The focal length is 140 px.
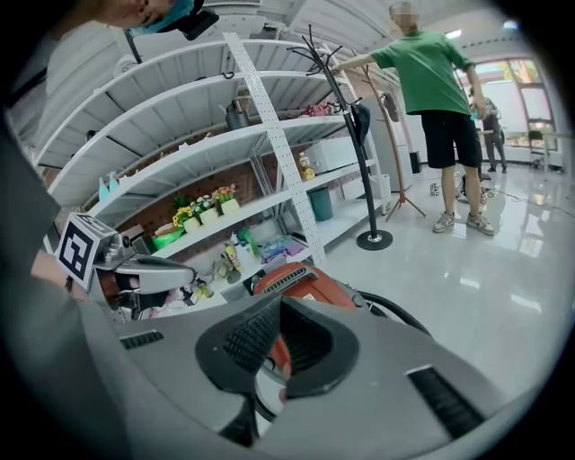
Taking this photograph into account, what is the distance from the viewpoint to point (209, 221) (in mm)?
845

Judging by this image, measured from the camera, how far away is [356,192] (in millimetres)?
1850

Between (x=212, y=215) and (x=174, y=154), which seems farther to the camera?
(x=212, y=215)

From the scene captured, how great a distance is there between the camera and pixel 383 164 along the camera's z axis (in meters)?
1.663

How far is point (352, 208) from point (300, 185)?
0.759 metres

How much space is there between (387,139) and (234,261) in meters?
2.339

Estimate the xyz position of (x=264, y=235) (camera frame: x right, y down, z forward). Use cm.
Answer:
(-23.0, 7.6, 143.4)

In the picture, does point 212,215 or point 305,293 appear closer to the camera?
point 305,293

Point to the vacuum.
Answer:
(301,280)

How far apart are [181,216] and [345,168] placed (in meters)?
1.245

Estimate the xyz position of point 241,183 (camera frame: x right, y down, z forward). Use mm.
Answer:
(-448, -451, 1280)

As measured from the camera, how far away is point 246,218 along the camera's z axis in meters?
1.355

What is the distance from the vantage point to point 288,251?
0.940 m

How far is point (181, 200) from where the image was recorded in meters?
0.854

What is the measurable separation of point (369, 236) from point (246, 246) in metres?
1.006

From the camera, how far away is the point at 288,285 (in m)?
0.276

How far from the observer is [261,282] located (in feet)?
1.168

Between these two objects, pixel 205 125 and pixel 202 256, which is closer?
pixel 205 125
